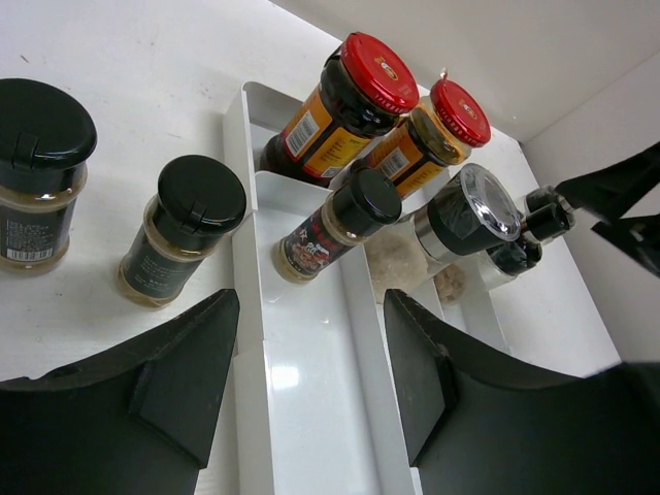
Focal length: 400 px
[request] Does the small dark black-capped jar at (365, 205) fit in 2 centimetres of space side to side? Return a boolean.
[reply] False
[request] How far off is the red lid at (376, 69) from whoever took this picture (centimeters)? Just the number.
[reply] 26.4
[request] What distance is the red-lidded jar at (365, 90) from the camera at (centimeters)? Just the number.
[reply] 25.8
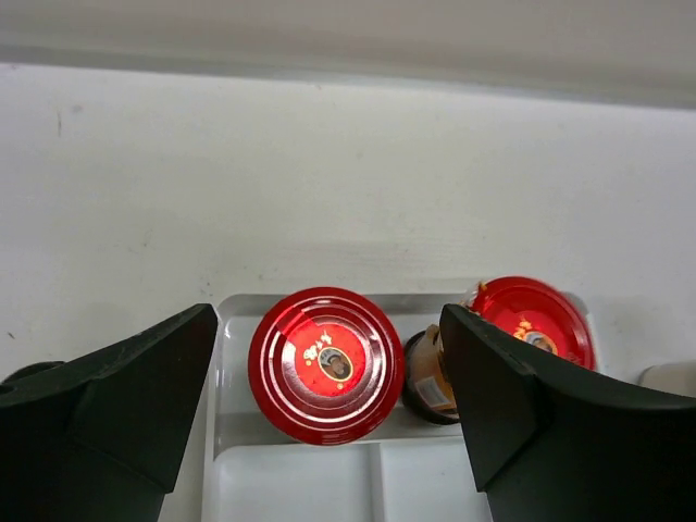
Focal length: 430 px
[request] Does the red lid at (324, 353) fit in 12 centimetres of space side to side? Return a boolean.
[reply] True
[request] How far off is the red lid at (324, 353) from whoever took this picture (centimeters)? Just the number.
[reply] 17.7
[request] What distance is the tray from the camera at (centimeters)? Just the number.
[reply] 28.6
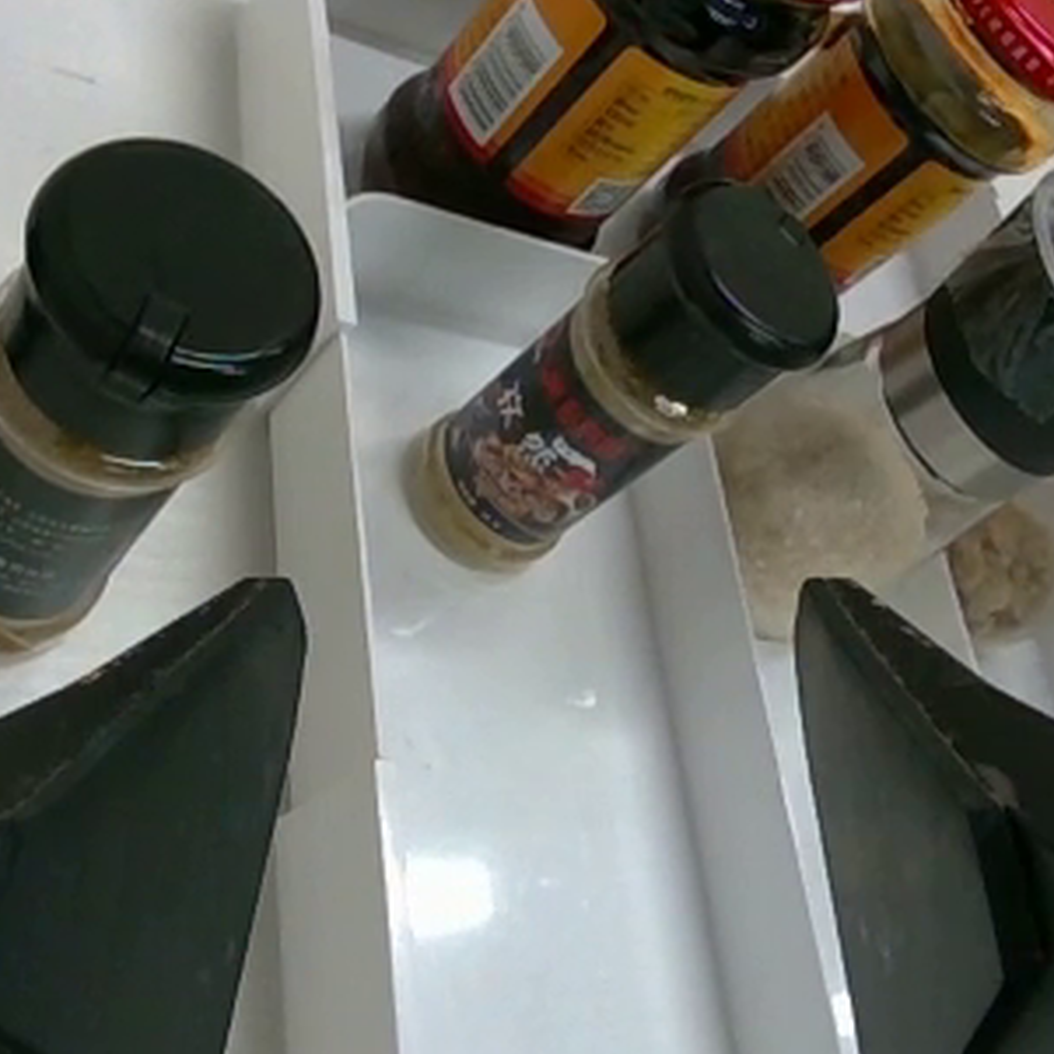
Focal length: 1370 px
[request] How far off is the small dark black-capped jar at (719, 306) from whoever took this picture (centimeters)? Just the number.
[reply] 24.4
